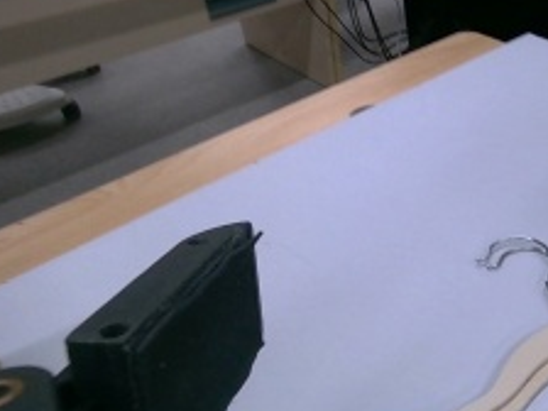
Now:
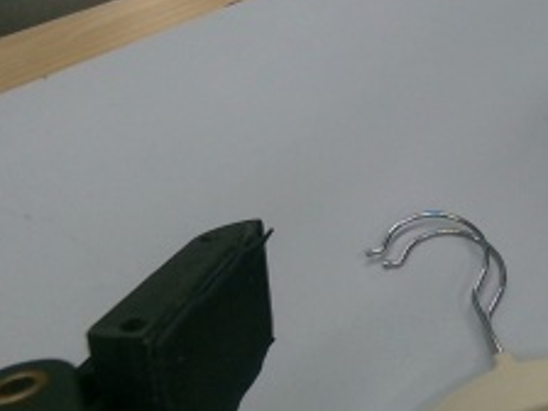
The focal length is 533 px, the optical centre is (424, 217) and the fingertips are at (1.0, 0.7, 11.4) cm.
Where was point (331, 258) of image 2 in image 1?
[454, 264]
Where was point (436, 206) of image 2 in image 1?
[517, 232]
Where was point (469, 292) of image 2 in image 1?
[543, 281]
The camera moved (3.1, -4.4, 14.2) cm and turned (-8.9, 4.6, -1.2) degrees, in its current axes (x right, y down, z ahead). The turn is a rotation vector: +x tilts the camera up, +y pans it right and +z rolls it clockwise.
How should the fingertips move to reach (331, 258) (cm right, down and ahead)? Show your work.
Same point in image 1: (454, 264)
Lens distortion: small
Corrected for the turn = (454, 264) rotated by (8.9, -4.6, 1.2) degrees = (411, 181)
Shift in x = 411 - 331 = 80 px
Pixels from centre = 411 - 424 = -13 px
Depth = (focal length × move right - pixels from centre × move ahead) / shift = (533 × 3.1 - (-13) × 14.2) / 80 = (1652.3 - (-184.6)) / 80 = 1836.9 / 80 = 23.0 cm
Right of the camera = (x - centre x) × depth / focal length = (331 - 424) × 23.0 / 533 = -4.0 cm
Down from the camera = (y - centre y) × depth / focal length = (258 - 217) × 23.0 / 533 = 1.8 cm
From the fingertips = (right, down, depth) - fingertips = (-4.0, 1.8, 23.0) - (1.0, 0.7, 11.4) = (-5.0, 1.1, 11.6) cm
Between the fingers? no
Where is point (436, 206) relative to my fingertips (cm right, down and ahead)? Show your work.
Same point in image 1: (517, 232)
Lens distortion: small
Corrected for the turn = (517, 232) rotated by (8.9, -4.6, 1.2) degrees = (474, 151)
Shift in y = 151 - 206 = -55 px
Pixels from centre = 151 - 217 = -66 px
Depth = (focal length × move down - pixels from centre × move ahead) / shift = (533 × (-4.4) - (-66) × 14.2) / (-55) = (-2345.2 - (-937.2)) / (-55) = -1408 / (-55) = 25.6 cm
Right of the camera = (x - centre x) × depth / focal length = (436 - 424) × 25.6 / 533 = 0.6 cm
Down from the camera = (y - centre y) × depth / focal length = (206 - 217) × 25.6 / 533 = -0.5 cm
From the fingertips = (right, down, depth) - fingertips = (0.6, -0.5, 25.6) - (1.0, 0.7, 11.4) = (-0.4, -1.2, 14.2) cm
Between the fingers? no
